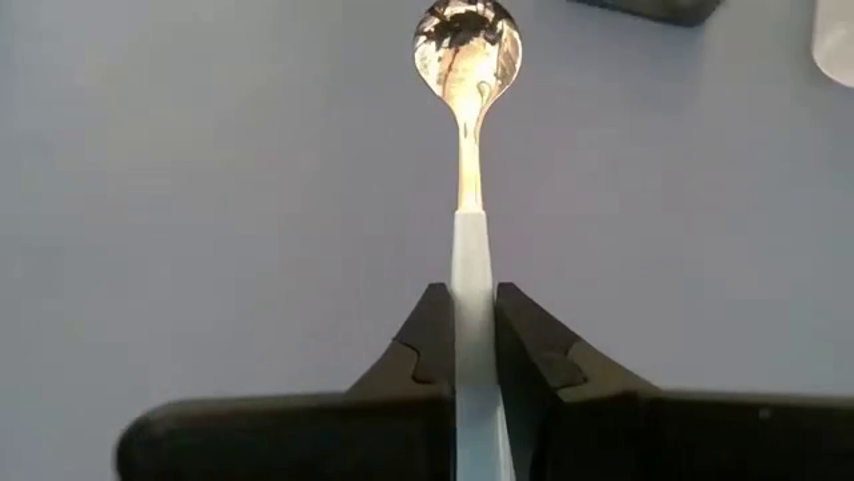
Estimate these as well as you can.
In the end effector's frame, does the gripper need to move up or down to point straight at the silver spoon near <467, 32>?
up

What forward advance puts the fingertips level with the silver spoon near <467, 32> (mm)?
42

